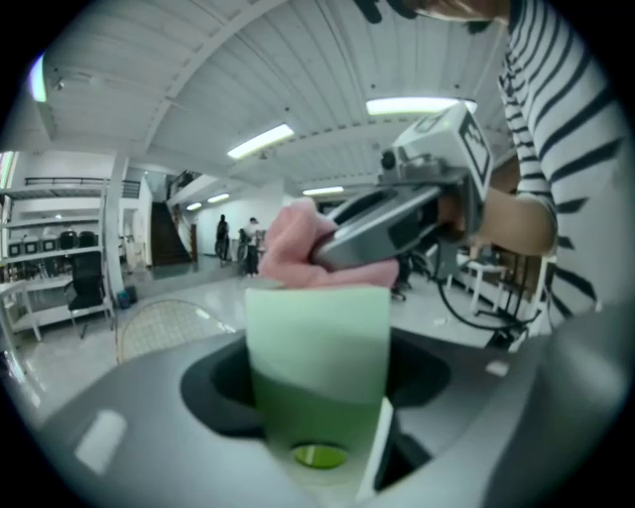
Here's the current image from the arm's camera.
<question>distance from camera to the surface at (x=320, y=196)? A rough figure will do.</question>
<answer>Depth: 19 feet.</answer>
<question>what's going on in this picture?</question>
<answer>a fisheye view of a bright workshop-like room shows someone in a striped top holding a gripper device next to a bunched-up pink cloth, with shelves and people in the background.</answer>
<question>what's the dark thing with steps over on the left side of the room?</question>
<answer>it's a staircase.</answer>
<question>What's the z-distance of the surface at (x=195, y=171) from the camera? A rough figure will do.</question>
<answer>That's 8 feet.</answer>
